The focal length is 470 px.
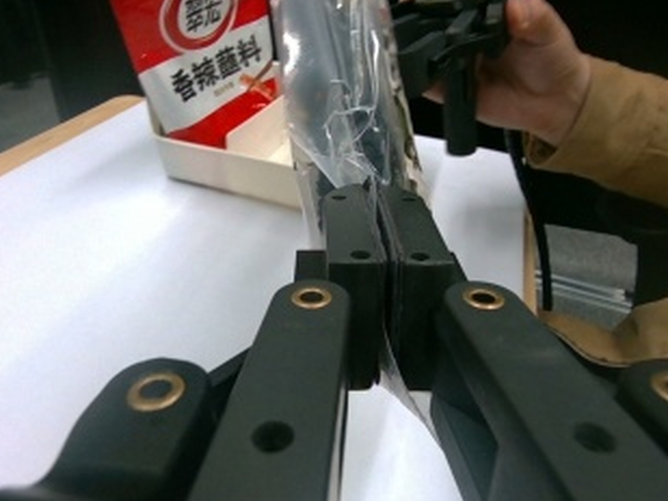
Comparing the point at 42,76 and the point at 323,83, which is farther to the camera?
the point at 42,76

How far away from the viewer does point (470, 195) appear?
19.43 inches

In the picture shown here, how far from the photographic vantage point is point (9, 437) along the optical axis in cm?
25.7

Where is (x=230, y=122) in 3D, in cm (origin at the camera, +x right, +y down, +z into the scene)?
(-10.4, -12.9, 47.0)

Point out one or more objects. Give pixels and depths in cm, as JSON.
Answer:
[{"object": "bag", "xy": [346, 87], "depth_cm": 13.9}]

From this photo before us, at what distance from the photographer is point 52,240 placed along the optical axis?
1.292 ft

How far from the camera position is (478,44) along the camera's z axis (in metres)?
0.254

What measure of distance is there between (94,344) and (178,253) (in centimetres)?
10.4

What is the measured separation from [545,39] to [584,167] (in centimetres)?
12.4

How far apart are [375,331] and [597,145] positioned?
13.53 inches

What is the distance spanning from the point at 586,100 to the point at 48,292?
1.375 feet

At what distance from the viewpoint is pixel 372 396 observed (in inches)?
11.52

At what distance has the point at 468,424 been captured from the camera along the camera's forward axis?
0.076 meters

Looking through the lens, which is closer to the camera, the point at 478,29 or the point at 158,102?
the point at 478,29

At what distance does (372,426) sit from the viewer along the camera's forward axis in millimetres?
276

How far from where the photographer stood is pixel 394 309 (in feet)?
0.296

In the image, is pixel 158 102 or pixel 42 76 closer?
pixel 158 102

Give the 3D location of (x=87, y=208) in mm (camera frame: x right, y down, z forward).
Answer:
(-227, -39, 433)
